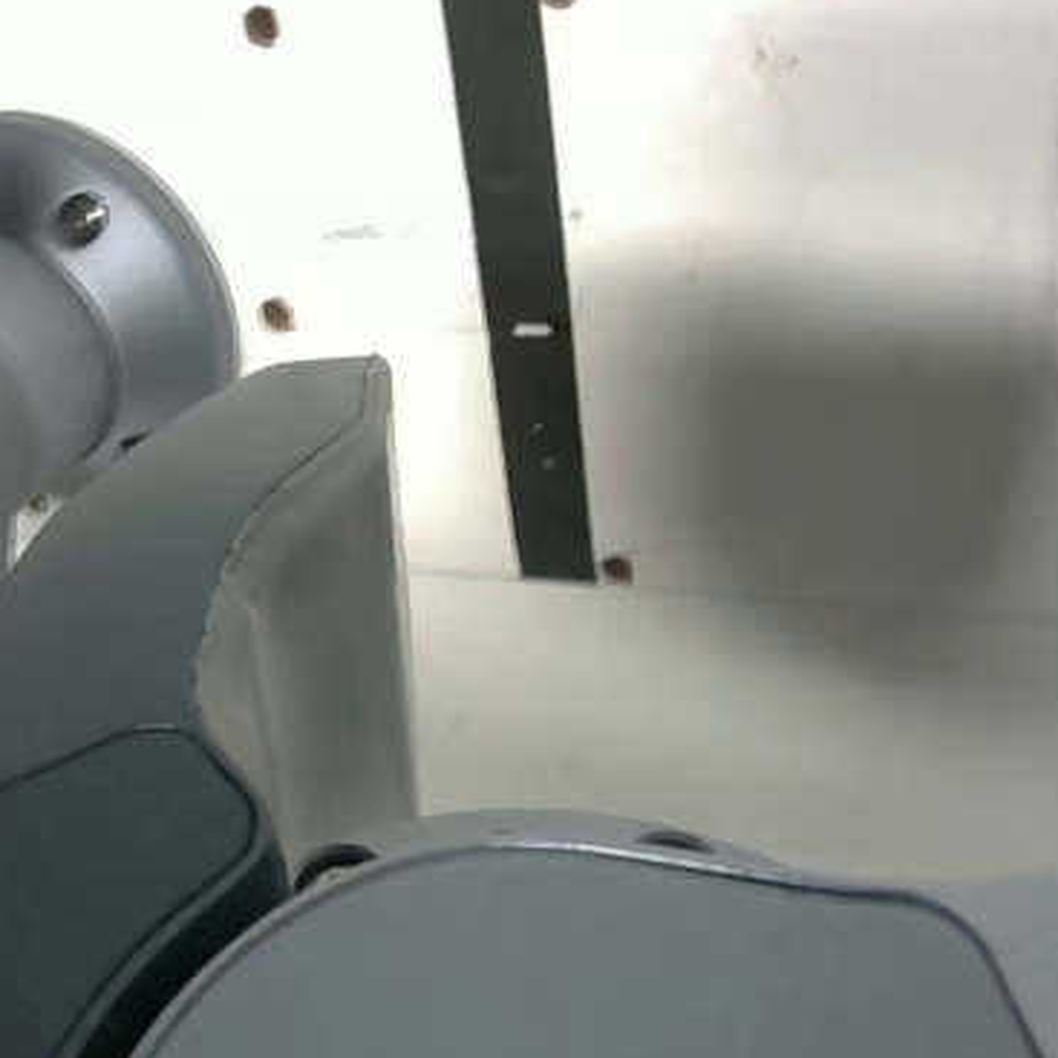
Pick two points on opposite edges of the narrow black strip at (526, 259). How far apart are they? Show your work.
True size ≈ 1.8 cm
Edges: (480, 265), (563, 256)
Apparent size = sqrt((563 - 480)^2 + (265 - 256)^2) = 83 px
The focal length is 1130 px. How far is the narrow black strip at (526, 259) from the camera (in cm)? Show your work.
Depth = focal length * true size / apparent size = 1130 * 1.8 / 83 = 24.5 cm
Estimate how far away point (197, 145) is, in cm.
25.7
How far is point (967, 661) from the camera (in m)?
0.256
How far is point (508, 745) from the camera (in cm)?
31.9
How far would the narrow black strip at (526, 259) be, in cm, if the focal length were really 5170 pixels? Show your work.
Depth = focal length * true size / apparent size = 5170 * 1.8 / 83 = 112.1 cm
